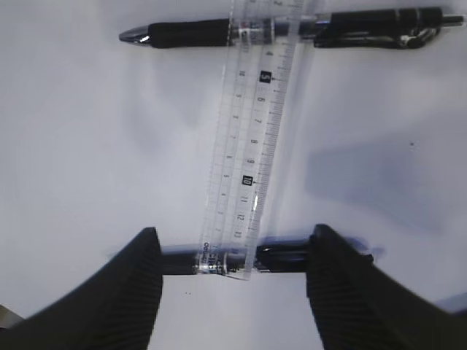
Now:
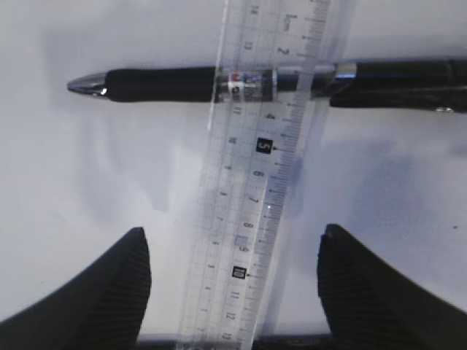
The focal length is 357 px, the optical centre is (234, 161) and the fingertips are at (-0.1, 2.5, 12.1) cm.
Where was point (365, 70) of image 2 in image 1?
[338, 17]
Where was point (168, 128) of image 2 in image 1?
[193, 69]
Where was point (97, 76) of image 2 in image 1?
[141, 29]
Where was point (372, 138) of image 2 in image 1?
[346, 72]
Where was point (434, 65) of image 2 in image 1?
[387, 11]
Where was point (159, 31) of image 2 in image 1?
out of view
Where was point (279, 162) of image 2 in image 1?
[276, 90]
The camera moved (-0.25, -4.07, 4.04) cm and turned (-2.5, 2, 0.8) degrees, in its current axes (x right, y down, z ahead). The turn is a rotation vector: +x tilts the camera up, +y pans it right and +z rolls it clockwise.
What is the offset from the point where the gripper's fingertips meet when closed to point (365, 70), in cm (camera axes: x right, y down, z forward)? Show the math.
Match in image 1: (338, 17)
Lens distortion: small
With the camera's turn undone = (338, 17) rotated by (2.5, -2, -0.8) degrees = (324, -1)
Disparity in y = -1 - 70 = -71 px
Pixels from centre = -1 - 161 = -162 px
Depth = (focal length * move down - pixels from centre * move ahead) / disparity = (357 * (-4.07) - (-162) * 4.04) / (-71) = (-1452.99 - (-654.48)) / (-71) = -798.51 / (-71) = 11.2 cm
Right of the camera = (x - centre x) * depth / focal length = (365 - 234) * 11.2 / 357 = 4.1 cm
Down from the camera = (y - centre y) * depth / focal length = (70 - 161) * 11.2 / 357 = -2.9 cm
Offset = (right, down, depth) - fingertips = (4.1, -2.9, 11.2) - (-0.1, 2.5, 12.1) = (4.2, -5.4, -0.9) cm
If I closed now, would that point be between the fingertips? no
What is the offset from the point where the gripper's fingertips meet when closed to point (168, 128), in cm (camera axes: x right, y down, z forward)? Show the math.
Match in image 1: (193, 69)
Lens distortion: small
With the camera's turn undone = (193, 69) rotated by (2.5, -2, -0.8) degrees = (178, 52)
Disparity in y = 52 - 128 = -76 px
Pixels from centre = 52 - 161 = -109 px
Depth = (focal length * move down - pixels from centre * move ahead) / disparity = (357 * (-4.07) - (-109) * 4.04) / (-76) = (-1452.99 - (-440.36)) / (-76) = -1012.63 / (-76) = 13.3 cm
Right of the camera = (x - centre x) * depth / focal length = (168 - 234) * 13.3 / 357 = -2.5 cm
Down from the camera = (y - centre y) * depth / focal length = (128 - 161) * 13.3 / 357 = -1.2 cm
Offset = (right, down, depth) - fingertips = (-2.5, -1.2, 13.3) - (-0.1, 2.5, 12.1) = (-2.4, -3.7, 1.2) cm
If I closed now, would that point be between the fingertips? no
